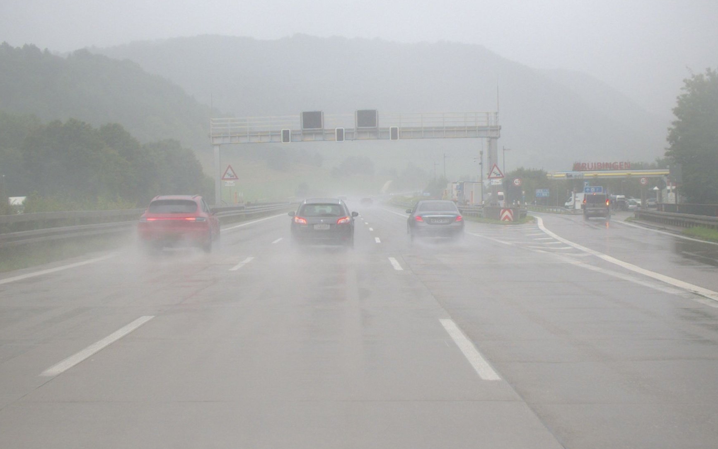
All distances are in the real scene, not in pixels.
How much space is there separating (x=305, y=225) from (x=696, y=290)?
15.9 m

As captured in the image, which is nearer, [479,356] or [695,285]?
[479,356]

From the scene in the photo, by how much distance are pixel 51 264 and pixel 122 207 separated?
19.5 m

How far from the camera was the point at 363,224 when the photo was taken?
38.3 metres

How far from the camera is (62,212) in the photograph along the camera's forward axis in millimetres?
38836

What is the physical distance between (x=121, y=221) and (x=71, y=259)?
483 inches

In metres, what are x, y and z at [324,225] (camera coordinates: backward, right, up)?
(-38.17, -0.92, -0.03)

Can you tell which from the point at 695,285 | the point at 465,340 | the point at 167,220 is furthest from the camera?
the point at 167,220

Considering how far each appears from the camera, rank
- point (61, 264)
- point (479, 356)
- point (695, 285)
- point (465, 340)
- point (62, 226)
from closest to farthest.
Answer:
point (479, 356) → point (465, 340) → point (695, 285) → point (61, 264) → point (62, 226)

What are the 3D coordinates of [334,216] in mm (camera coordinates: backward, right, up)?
(-38185, -642, 207)

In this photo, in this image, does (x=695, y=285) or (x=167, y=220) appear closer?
(x=695, y=285)

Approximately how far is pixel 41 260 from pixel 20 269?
8.32 feet

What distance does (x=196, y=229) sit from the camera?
36128 mm

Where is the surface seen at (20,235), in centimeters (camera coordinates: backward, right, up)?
(-3157, -751, -24)

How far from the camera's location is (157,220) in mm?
36204

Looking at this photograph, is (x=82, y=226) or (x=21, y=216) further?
(x=82, y=226)

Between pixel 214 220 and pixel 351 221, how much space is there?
3.92 metres

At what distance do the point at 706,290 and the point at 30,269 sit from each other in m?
14.8

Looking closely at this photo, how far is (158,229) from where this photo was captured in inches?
1422

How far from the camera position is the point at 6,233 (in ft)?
104

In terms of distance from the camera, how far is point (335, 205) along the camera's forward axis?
38.4 m

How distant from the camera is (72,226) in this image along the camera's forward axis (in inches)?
1536

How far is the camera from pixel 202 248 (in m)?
36.3
